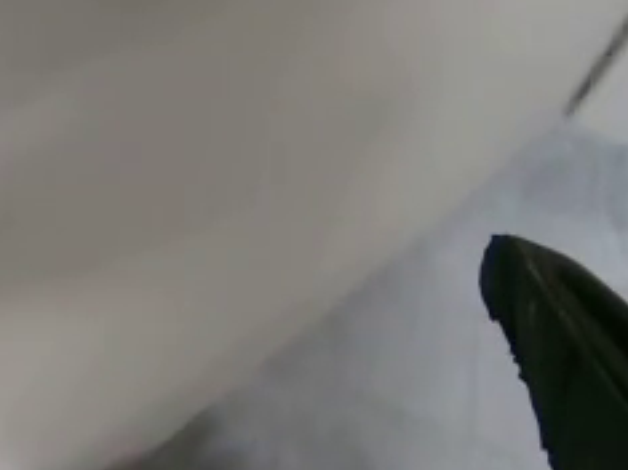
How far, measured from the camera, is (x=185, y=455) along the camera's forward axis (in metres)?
0.757

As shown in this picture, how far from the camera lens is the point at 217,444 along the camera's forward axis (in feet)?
2.487

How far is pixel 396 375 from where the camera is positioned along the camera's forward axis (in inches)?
29.98

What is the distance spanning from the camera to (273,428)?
758mm

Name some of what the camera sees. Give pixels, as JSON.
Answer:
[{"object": "white door panel", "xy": [44, 41]}]

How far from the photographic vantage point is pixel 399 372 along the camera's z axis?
0.762m

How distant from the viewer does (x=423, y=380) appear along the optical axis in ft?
2.494
